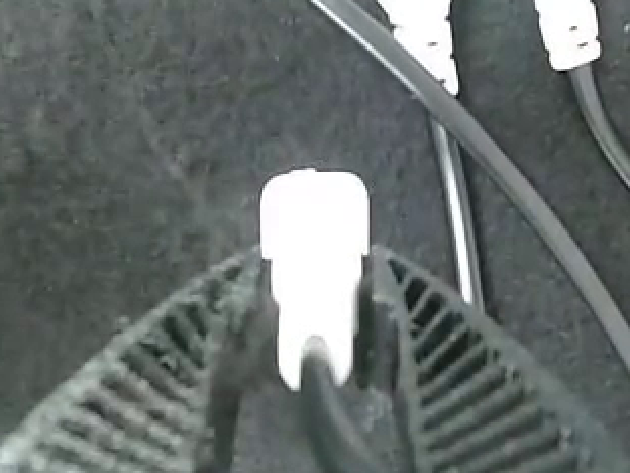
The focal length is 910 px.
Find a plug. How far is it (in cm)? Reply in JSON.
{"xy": [311, 229], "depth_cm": 12.5}
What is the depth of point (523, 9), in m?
0.170
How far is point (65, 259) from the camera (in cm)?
18.5
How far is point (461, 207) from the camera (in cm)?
17.6
